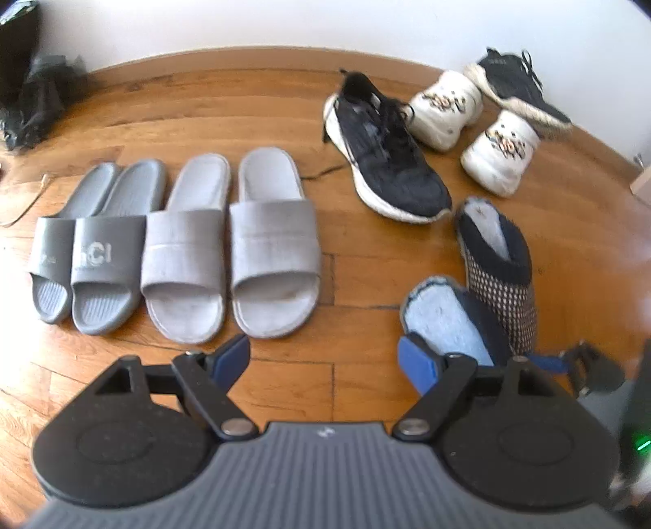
Looking at the light grey slide at pixel [274, 237], how wide is it? Round it. Spell it out.
Nine centimetres
How much distance separates the camera from the light grey slide at pixel [274, 237]? Round it. Spell it out.
Thirty centimetres
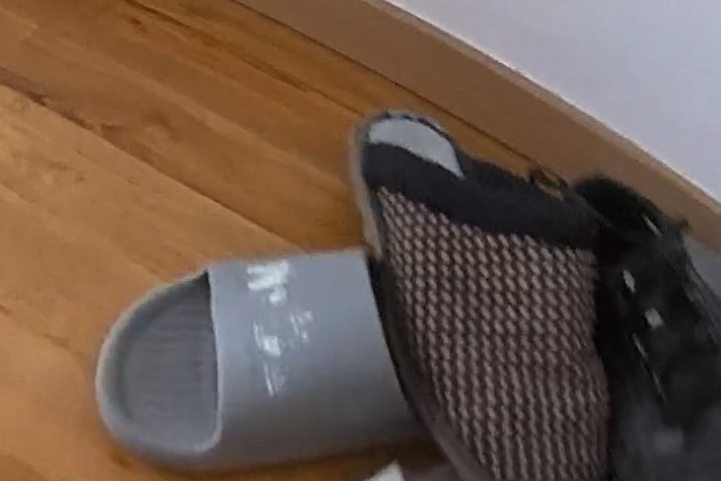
Looking at the pale grey slide at pixel [254, 361], how wide is it? Round it. Spell it out.
Fourteen centimetres
How much distance separates the camera from the pale grey slide at pixel [254, 361]? Round it. Spell it out.
Thirty-four centimetres
